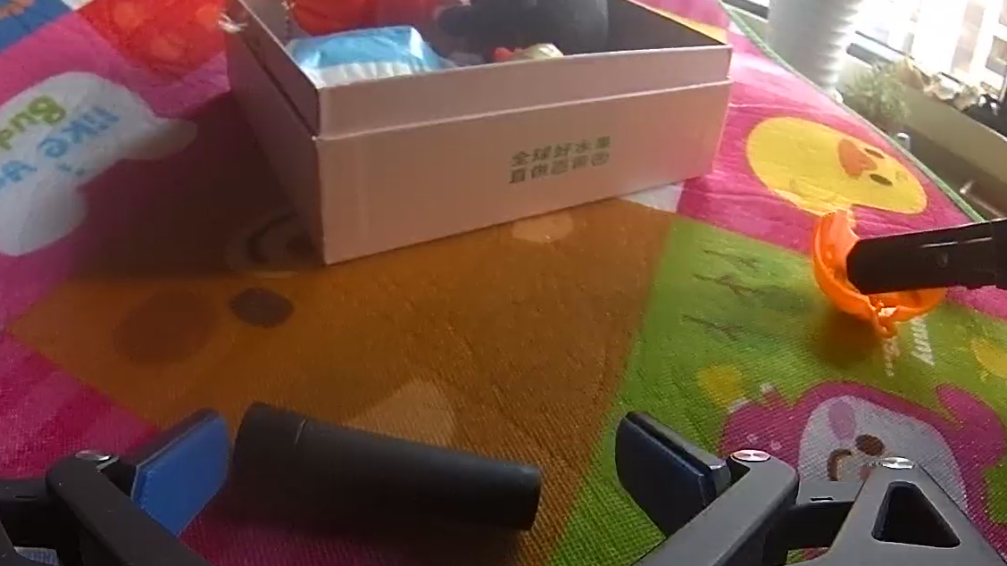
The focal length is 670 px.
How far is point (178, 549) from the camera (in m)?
0.073
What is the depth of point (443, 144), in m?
0.235
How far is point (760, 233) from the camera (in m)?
0.269
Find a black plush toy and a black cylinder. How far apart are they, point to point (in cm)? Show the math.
Black plush toy: at (534, 3), depth ~ 29.2 cm
Black cylinder: at (386, 476), depth ~ 15.1 cm
Gap across the image ~ 17.9 cm
Depth gap = 29.2 - 15.1 = 14.1 cm
Total distance = sqrt(gap across the image**2 + depth gap**2) = sqrt(17.9**2 + 14.1**2) = 22.8 cm
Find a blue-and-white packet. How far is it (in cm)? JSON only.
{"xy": [369, 56], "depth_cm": 27.7}
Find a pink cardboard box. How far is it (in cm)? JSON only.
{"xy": [507, 168], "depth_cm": 25.1}
